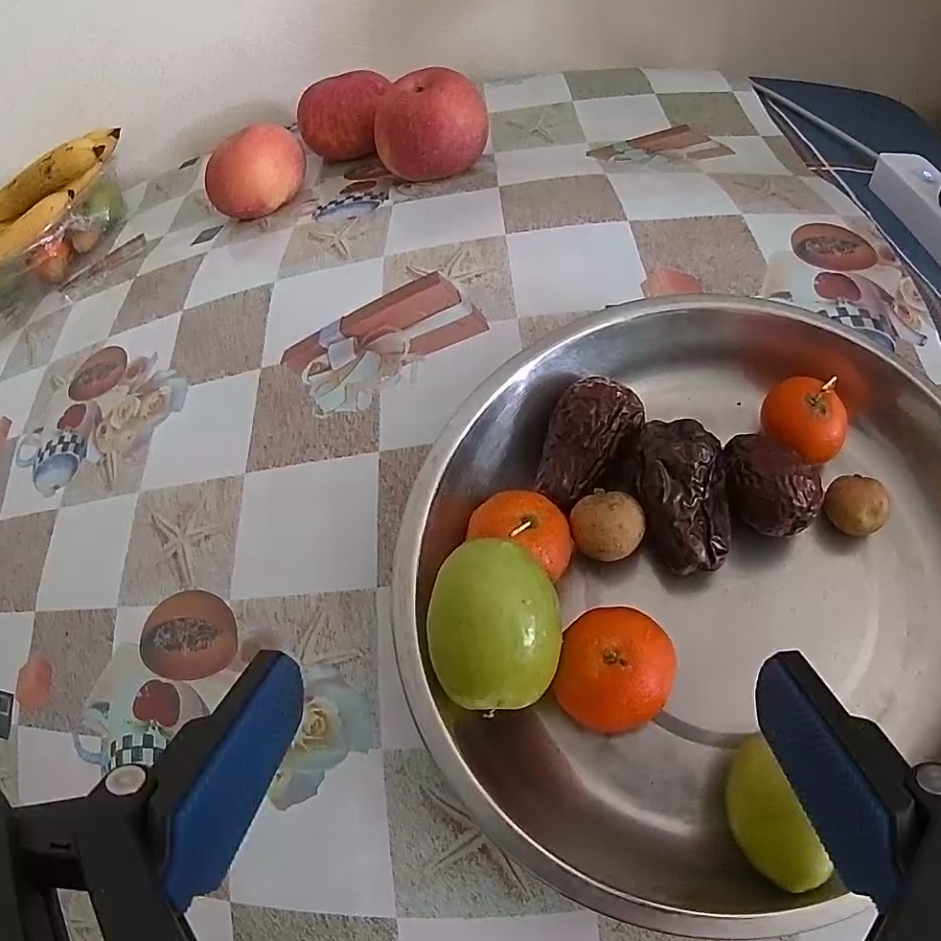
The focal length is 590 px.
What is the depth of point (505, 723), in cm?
17.4
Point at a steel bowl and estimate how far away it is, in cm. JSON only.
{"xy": [919, 620], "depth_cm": 18.2}
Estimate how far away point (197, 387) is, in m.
0.271
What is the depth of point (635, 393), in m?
0.215
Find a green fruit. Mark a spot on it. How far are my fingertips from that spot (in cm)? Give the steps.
Where the fingertips would meet: pixel (530, 655), depth ≈ 12.9 cm
Green fruit: pixel (493, 611), depth ≈ 15.2 cm
Ahead = object depth - fingertip depth = 15.2 - 12.9 = 2.3 cm
Right of the fingertips ≈ -1.0 cm
Down from the fingertips ≈ -0.5 cm
Distance = √(ahead² + right² + down²) = √(2.3² + (-1.0)² + (-0.5)²) = 2.6 cm
